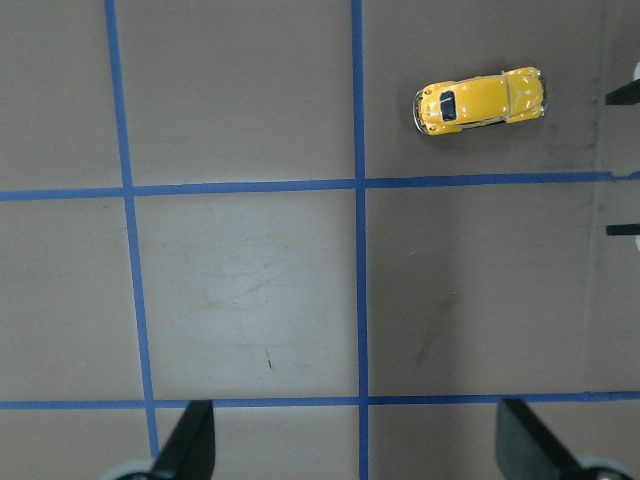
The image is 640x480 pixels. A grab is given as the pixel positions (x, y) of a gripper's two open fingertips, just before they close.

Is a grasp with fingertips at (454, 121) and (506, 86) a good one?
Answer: No

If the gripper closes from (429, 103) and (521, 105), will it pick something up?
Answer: No

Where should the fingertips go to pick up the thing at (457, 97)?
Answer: [[471, 69], [478, 138]]

